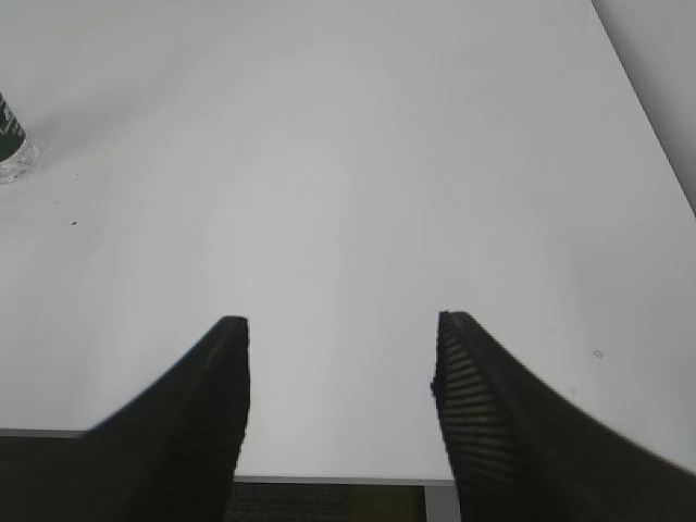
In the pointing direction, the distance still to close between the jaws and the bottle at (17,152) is 0.322 meters.
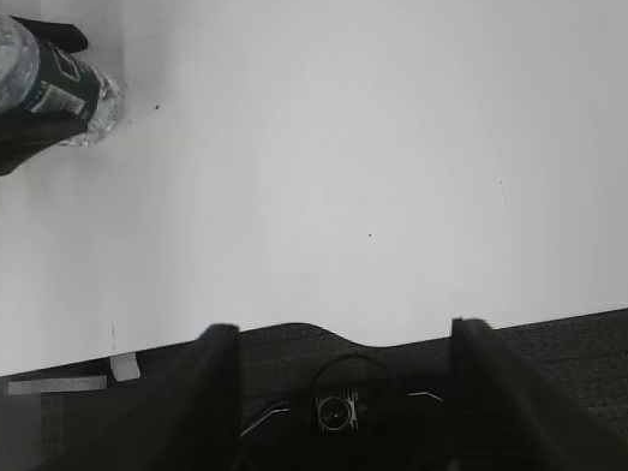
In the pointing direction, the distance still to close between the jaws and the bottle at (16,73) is 0.228 meters.
